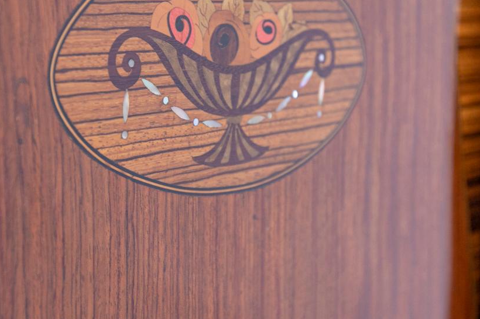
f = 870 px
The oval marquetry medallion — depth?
Approximately 381 mm.
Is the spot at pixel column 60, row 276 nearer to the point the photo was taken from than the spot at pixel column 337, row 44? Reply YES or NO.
YES
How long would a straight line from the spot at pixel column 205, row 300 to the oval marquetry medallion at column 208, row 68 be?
Around 103 mm.
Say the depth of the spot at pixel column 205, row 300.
Approximately 386 mm.
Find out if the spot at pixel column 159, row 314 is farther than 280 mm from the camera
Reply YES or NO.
YES
